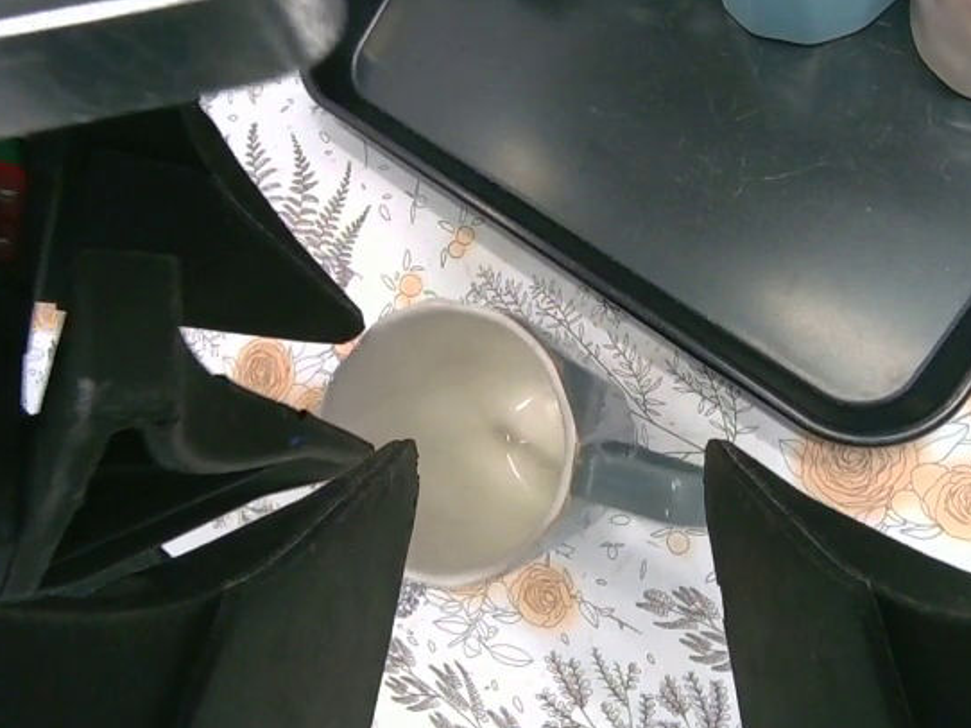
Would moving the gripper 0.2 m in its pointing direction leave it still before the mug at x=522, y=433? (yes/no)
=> no
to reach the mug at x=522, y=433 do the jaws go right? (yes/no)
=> no
